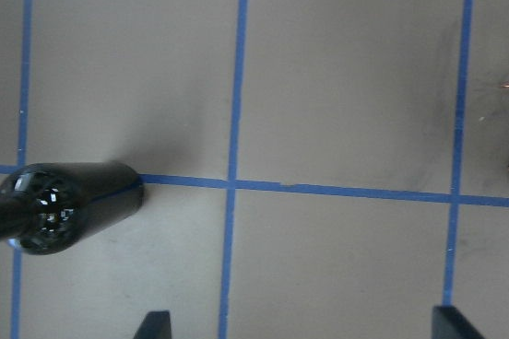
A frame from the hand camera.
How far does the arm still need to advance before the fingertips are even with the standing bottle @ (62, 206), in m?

0.162 m

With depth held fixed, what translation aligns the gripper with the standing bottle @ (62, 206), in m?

0.166 m to the left, 0.010 m up

